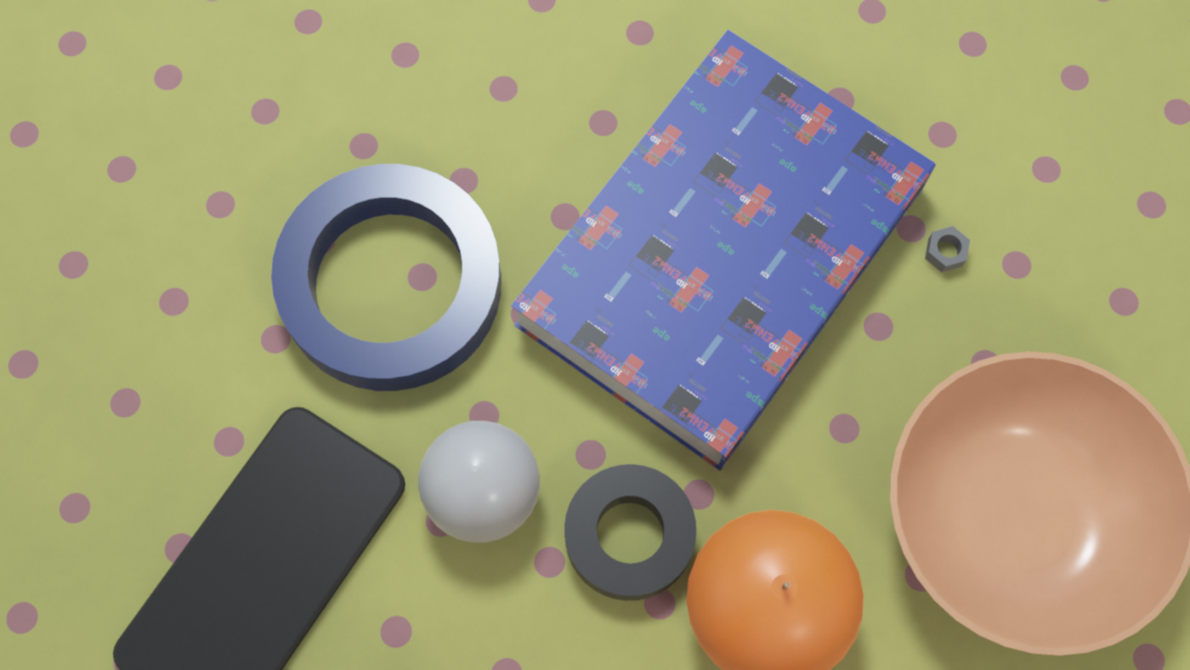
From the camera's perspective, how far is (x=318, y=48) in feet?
2.640

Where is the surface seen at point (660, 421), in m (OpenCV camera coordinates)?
(0.032, 0.042, 0.739)

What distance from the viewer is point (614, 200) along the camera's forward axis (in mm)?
744

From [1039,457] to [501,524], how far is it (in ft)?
0.867

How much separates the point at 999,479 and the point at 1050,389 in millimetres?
50

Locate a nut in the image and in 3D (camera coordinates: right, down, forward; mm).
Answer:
[953,239], at (182, -48, 768)

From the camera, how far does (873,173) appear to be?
2.457 ft

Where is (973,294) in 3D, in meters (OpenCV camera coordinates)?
(0.191, -0.020, 0.765)

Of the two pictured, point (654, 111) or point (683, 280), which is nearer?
point (683, 280)

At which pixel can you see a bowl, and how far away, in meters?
(1043, 503), 0.730 meters

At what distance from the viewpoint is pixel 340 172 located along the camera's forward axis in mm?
784

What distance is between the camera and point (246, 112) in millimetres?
794

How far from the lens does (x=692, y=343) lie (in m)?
0.723

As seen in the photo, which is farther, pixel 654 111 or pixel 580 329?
pixel 654 111

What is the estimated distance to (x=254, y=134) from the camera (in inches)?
31.10

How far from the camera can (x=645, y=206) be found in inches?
29.27

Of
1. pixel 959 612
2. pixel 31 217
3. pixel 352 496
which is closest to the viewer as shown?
pixel 959 612

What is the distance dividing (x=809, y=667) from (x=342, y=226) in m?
0.317

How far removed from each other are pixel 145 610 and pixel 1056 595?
0.428 metres
